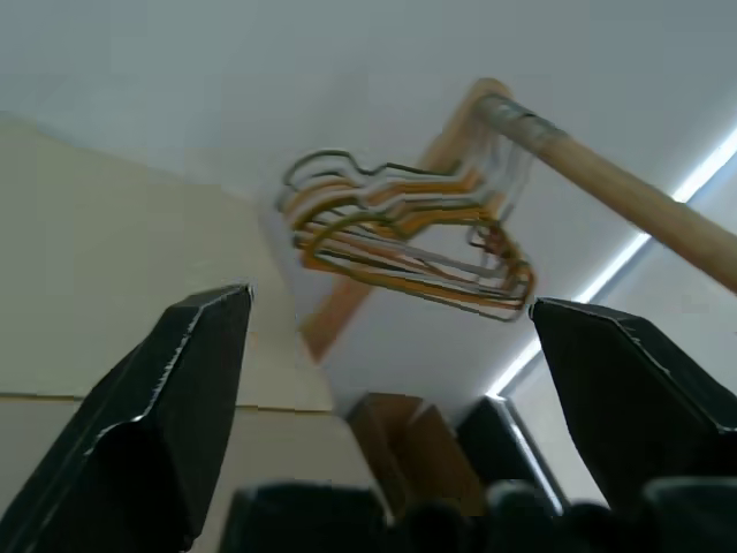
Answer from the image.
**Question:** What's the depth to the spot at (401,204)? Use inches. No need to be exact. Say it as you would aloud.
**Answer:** sixteen inches

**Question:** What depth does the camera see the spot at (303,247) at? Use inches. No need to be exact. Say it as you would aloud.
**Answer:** fourteen inches

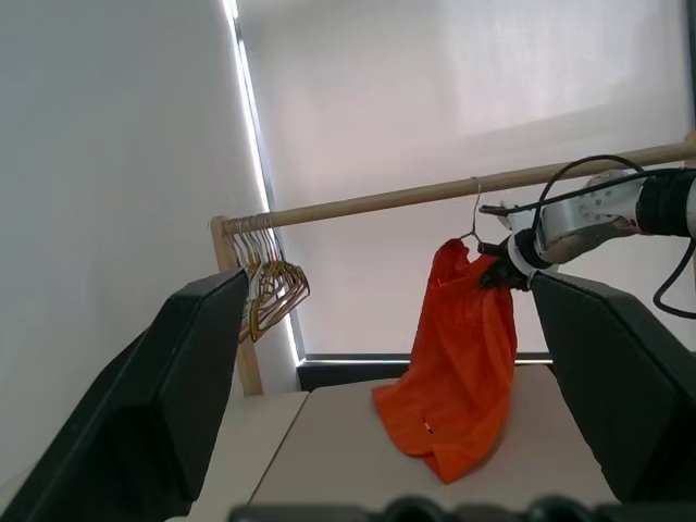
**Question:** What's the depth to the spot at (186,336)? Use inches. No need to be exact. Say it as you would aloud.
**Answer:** three inches

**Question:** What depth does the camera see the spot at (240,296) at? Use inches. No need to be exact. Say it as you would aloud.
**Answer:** four inches

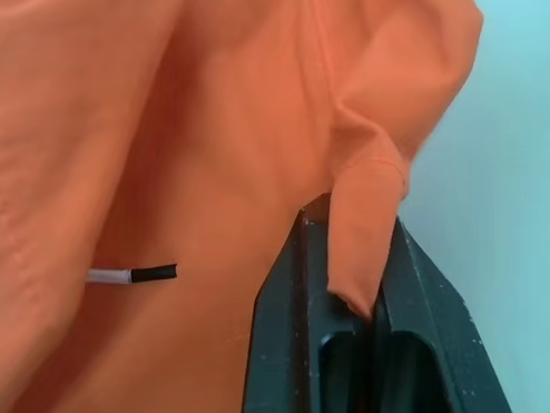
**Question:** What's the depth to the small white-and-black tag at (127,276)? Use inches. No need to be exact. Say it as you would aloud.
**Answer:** three inches

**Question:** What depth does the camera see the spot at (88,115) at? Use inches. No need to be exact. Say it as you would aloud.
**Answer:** three inches

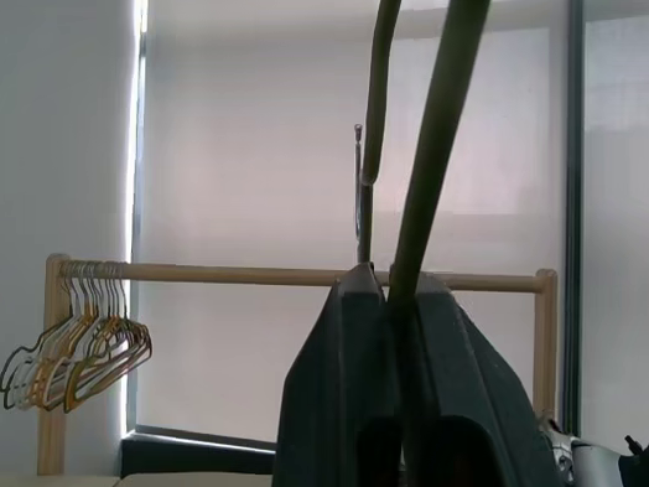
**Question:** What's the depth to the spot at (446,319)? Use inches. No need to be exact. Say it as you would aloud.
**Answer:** three inches

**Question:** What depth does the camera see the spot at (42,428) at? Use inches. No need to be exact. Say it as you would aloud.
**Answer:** twenty-nine inches

